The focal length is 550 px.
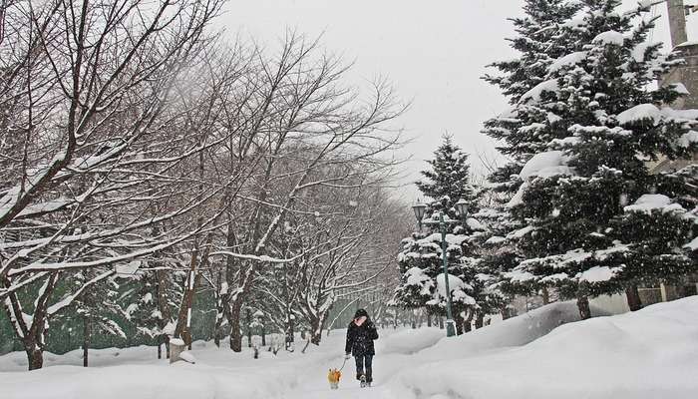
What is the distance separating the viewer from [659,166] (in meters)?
19.2

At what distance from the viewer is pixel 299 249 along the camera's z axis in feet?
87.7

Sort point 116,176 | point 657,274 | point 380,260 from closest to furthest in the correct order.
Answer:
point 116,176, point 657,274, point 380,260

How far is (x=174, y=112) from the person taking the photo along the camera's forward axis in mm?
8281

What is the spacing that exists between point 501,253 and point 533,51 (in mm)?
6229

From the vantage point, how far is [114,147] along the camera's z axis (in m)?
6.12

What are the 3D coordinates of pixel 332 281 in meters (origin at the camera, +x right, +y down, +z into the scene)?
(-0.84, 4.19, 28.17)

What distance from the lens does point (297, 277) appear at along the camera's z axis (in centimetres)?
2573

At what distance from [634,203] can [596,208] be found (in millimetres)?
954

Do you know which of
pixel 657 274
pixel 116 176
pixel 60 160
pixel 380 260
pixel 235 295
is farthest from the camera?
pixel 380 260

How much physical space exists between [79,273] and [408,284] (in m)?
14.2

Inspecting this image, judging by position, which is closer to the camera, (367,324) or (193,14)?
(193,14)

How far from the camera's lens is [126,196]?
7891 millimetres

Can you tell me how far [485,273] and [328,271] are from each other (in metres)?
7.91

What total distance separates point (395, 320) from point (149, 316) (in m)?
33.8

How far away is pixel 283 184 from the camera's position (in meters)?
19.8

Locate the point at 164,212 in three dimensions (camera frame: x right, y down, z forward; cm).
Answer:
(-297, 22, 887)

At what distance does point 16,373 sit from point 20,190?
349 cm

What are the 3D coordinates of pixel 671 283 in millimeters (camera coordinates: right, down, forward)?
(6931, 1810, 11883)

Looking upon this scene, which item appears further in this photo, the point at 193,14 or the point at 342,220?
the point at 342,220

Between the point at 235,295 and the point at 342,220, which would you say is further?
the point at 342,220

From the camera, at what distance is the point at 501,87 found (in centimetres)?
1775

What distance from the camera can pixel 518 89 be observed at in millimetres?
17094
